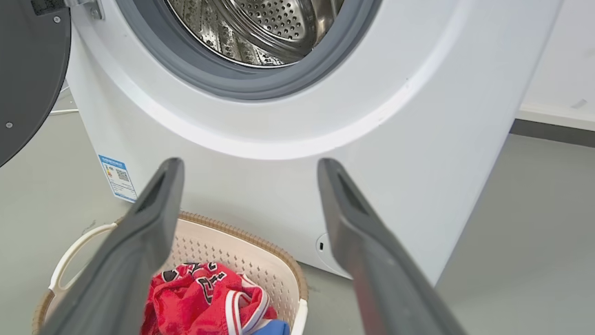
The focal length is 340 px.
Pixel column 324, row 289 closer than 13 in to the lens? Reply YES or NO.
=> NO
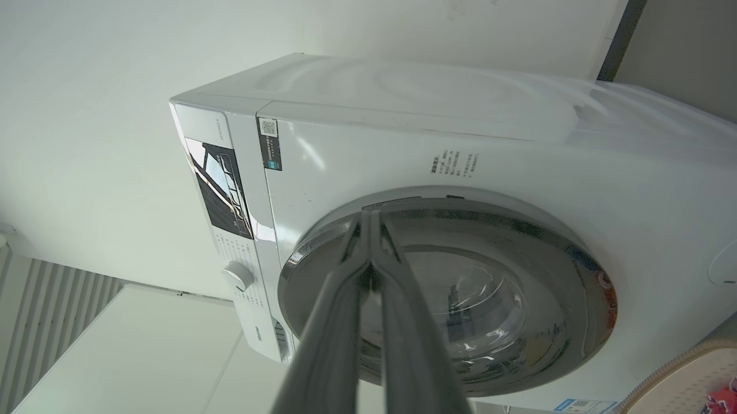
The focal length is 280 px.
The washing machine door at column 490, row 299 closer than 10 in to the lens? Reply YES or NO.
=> NO
